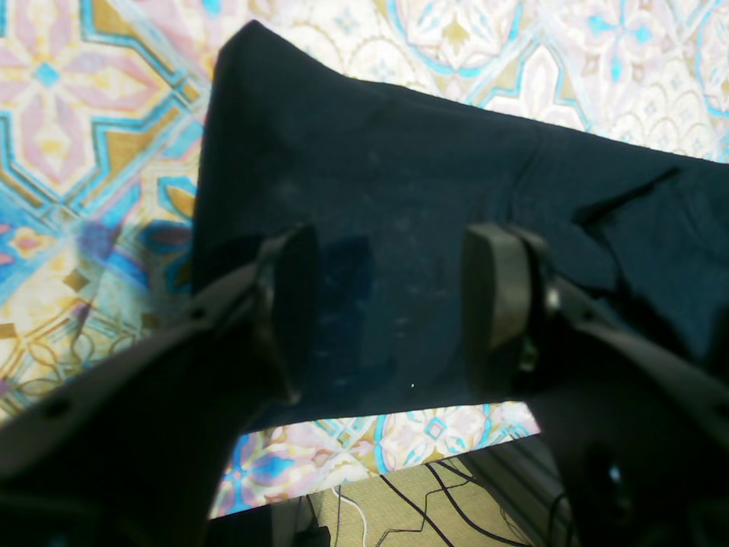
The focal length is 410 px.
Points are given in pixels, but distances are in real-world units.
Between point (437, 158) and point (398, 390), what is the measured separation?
119 mm

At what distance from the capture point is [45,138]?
179mm

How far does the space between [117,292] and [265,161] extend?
91 mm

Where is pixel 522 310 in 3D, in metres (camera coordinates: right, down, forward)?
(0.032, 0.008, 0.082)

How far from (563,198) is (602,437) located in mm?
191

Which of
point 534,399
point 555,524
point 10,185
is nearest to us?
point 534,399

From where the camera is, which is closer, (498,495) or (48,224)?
(48,224)

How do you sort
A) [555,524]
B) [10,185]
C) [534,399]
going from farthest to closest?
[555,524]
[10,185]
[534,399]

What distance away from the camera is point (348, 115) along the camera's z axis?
0.184 m

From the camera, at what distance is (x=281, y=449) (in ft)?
0.777

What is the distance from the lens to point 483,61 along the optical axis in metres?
0.233

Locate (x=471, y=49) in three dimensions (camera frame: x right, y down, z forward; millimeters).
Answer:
(61, -127, 229)

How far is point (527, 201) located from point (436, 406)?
5.15 inches

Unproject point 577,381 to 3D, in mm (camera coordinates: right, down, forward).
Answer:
(42, 21, 77)

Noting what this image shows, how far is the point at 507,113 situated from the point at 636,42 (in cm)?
12.0

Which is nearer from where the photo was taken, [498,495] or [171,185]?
[171,185]

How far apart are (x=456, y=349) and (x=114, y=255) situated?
0.550 ft

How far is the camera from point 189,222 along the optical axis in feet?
0.645

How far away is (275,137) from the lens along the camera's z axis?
0.578 ft

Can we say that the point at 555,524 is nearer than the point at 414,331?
No

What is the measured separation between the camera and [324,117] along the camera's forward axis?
0.594ft

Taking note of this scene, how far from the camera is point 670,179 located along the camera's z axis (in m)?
0.257

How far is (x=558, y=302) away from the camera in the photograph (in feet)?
0.265
